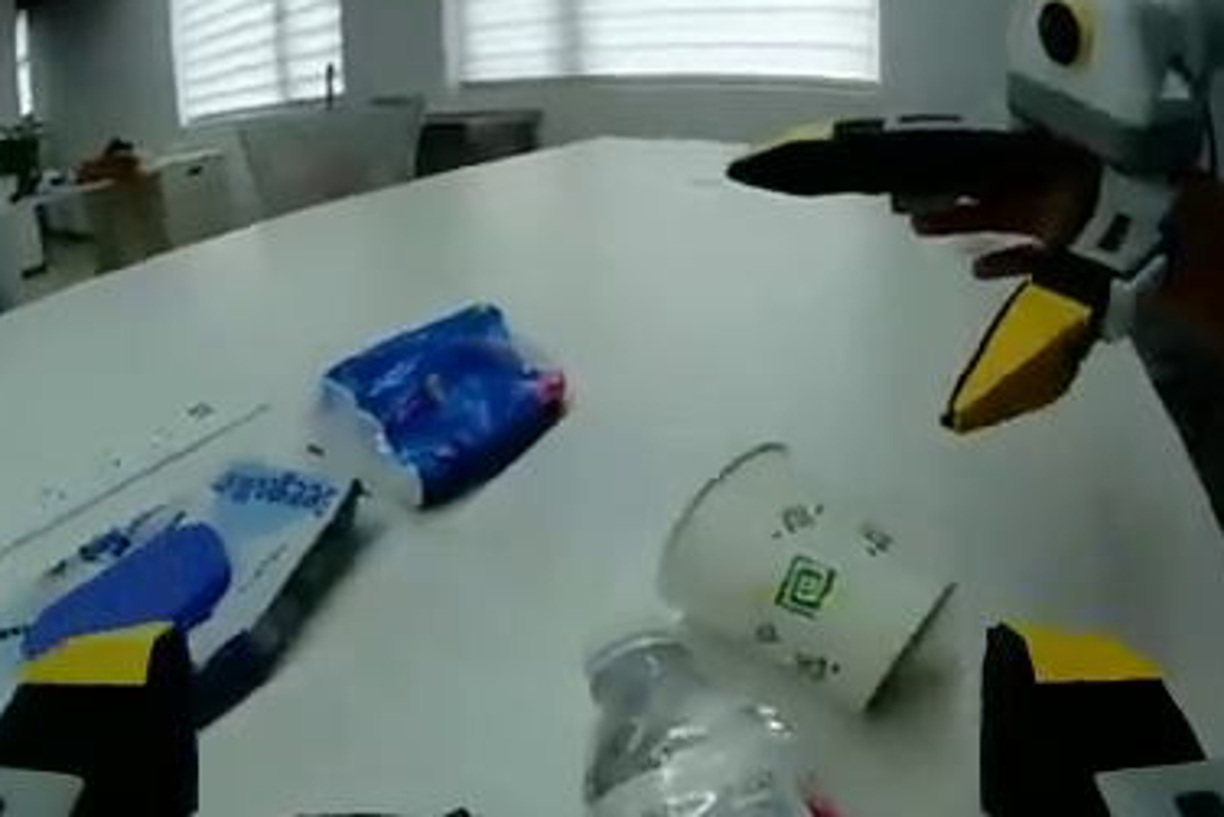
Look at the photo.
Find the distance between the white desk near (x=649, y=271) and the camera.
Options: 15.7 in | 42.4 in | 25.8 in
25.8 in
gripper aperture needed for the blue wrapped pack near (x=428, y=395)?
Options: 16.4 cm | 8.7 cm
8.7 cm
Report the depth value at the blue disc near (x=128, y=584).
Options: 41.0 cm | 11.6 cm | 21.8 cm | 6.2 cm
21.8 cm
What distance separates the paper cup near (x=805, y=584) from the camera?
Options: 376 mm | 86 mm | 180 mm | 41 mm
180 mm
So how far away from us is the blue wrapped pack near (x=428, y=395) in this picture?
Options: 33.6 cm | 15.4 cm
33.6 cm
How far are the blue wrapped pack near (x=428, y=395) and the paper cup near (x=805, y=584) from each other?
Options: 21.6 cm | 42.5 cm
21.6 cm
